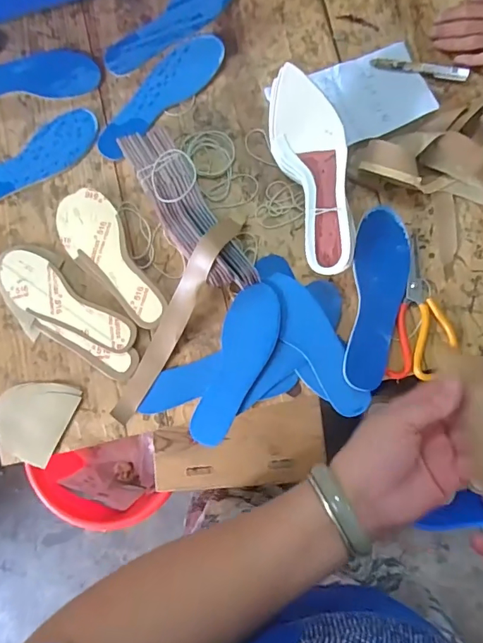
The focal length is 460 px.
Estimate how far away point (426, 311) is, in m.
0.598
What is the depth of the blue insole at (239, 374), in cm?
62.2
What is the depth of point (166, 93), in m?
0.681
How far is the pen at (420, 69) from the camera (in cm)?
64.5
